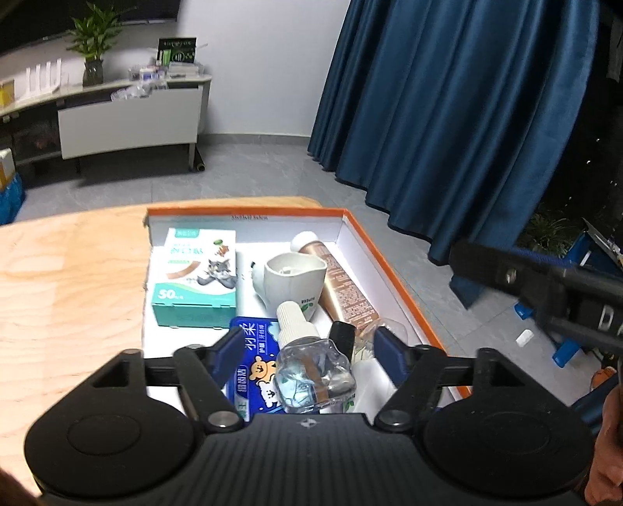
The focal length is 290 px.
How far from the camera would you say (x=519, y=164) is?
2.375 feet

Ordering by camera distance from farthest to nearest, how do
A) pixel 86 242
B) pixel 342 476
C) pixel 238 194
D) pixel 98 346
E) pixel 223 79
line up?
pixel 223 79, pixel 238 194, pixel 86 242, pixel 98 346, pixel 342 476

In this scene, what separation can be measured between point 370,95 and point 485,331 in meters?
1.17

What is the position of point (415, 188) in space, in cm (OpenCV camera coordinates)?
(43.6, -33.0, 113.9)

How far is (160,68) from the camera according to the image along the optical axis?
38.77 inches

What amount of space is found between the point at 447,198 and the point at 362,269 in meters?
0.93

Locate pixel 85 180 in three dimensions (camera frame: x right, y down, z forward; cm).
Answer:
(-108.1, -41.5, 103.4)

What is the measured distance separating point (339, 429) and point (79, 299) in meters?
0.29

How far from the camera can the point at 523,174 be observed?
710 mm

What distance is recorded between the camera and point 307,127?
174.1 centimetres

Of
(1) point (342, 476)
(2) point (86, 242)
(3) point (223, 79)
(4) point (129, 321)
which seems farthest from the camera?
(3) point (223, 79)

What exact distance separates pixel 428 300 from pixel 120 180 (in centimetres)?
139.9

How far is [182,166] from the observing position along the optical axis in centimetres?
129.5

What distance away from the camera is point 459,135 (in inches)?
37.40

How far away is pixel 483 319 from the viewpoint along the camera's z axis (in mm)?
952

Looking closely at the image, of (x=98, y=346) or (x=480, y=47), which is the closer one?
(x=98, y=346)

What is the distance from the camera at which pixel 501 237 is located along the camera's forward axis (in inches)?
32.48

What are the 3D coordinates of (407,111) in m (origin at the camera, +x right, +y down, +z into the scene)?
(0.416, -0.674, 1.088)

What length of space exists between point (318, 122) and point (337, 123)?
204 millimetres

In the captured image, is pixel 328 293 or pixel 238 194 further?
pixel 238 194

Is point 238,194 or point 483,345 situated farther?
point 238,194

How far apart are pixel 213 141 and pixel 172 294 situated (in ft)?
5.33

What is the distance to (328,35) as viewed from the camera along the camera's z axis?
1311mm
